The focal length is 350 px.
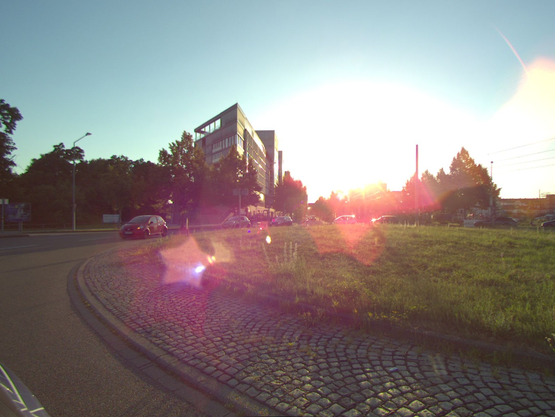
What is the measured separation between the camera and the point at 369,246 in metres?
11.5

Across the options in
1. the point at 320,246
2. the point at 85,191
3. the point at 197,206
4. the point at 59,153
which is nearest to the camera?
the point at 320,246

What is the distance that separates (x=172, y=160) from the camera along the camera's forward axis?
163ft

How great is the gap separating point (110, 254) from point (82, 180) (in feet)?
219

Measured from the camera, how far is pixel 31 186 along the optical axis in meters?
56.1

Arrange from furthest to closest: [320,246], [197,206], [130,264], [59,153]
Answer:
1. [59,153]
2. [197,206]
3. [320,246]
4. [130,264]

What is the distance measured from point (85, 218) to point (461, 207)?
69568 millimetres

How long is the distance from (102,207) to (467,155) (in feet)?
246

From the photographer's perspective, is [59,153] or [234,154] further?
[59,153]

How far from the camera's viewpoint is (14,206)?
4722 cm

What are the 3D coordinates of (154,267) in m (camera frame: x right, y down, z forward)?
(-3.18, 1.47, 9.01)

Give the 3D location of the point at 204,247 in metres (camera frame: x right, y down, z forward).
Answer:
(-2.62, 1.36, 12.53)

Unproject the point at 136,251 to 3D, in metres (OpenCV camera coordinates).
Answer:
(-5.48, 1.60, 13.56)

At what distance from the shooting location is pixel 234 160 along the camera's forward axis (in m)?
56.0

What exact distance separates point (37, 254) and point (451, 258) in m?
14.6

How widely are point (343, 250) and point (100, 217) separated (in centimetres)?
7610

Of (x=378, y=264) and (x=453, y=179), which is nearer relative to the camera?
(x=378, y=264)

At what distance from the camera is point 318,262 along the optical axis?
8.53 m

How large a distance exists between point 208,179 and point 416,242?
143 feet

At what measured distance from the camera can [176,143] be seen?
47.9 metres

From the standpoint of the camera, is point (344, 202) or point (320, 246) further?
point (344, 202)

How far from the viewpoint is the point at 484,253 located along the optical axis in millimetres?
9096

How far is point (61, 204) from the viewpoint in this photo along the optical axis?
50.7 metres
